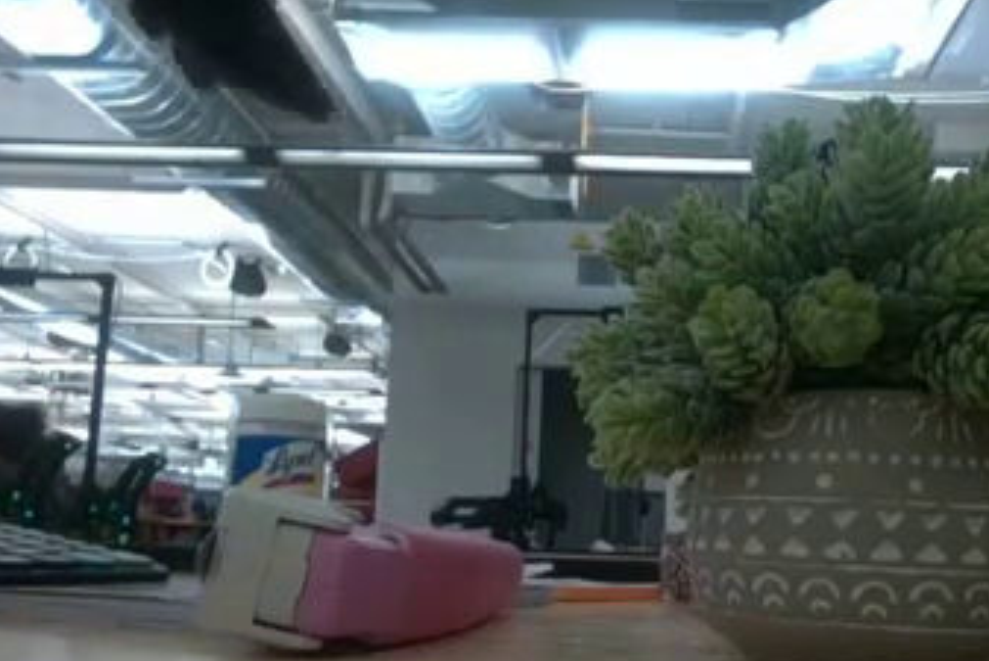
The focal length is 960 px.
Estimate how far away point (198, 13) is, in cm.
44.3
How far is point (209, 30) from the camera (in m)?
0.448
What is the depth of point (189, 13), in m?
0.437
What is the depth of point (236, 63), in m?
0.456
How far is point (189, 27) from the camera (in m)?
0.444
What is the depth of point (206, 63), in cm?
47.5
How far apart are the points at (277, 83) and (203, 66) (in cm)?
4.6
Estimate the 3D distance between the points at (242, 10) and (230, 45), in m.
0.020
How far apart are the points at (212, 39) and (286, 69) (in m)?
0.034
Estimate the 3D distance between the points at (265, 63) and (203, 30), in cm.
2.9
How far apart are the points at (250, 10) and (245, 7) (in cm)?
0.3
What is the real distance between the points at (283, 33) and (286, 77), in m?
0.020
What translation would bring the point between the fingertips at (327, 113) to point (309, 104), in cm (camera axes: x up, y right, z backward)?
0.1, -0.6, 0.8
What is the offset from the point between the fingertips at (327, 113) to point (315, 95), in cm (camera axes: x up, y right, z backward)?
0.6, -0.3, 0.8
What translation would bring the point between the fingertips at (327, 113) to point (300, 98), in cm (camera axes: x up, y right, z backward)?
0.3, -1.0, 1.1
